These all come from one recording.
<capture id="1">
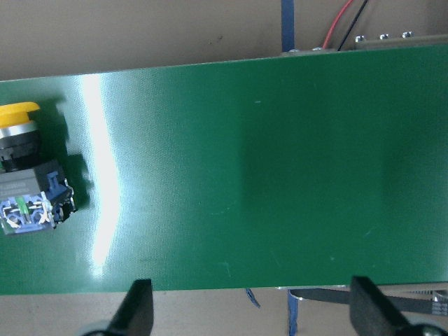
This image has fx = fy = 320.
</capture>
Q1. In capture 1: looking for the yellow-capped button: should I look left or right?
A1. left

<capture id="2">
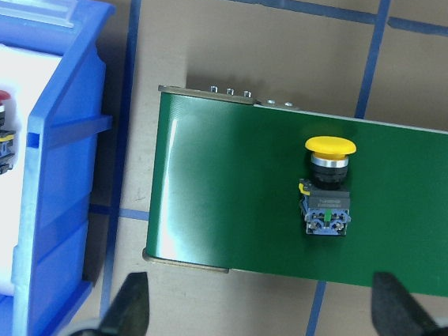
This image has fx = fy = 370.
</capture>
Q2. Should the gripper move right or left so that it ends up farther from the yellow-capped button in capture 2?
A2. left

